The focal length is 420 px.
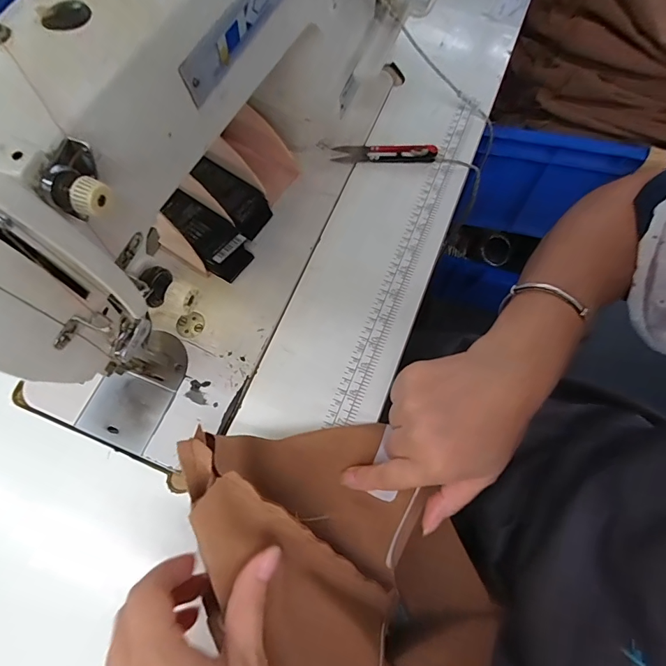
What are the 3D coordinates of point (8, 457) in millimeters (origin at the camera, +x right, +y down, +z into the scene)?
(-372, 143, 485)

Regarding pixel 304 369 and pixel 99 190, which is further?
pixel 304 369

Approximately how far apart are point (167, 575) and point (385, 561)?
163 mm

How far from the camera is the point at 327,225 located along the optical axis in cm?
41.4

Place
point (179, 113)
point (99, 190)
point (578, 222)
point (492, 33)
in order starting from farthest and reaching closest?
point (492, 33) → point (578, 222) → point (179, 113) → point (99, 190)

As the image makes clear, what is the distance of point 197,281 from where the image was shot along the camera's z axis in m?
0.40

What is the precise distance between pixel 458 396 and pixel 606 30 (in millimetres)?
507

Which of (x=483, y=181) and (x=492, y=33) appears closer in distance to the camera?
(x=492, y=33)

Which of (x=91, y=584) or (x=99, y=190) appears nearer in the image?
(x=99, y=190)

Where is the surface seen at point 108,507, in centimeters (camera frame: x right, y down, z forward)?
(-27.5, 21.3, 51.8)

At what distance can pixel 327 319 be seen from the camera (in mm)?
378

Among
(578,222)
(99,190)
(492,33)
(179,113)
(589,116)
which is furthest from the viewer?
(589,116)

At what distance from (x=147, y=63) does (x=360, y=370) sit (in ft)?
0.83

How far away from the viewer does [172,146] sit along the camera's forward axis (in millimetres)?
228

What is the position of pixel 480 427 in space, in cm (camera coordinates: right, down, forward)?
(9.4, 6.0, 26.8)

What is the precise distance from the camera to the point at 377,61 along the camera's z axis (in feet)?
1.54

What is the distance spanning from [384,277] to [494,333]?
12.8cm

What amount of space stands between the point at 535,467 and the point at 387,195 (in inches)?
12.19

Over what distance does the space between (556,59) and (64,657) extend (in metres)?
0.87

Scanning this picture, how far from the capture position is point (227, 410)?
0.35m

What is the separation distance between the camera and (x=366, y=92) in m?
0.42

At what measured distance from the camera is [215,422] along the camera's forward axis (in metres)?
0.35

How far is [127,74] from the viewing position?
0.650 feet
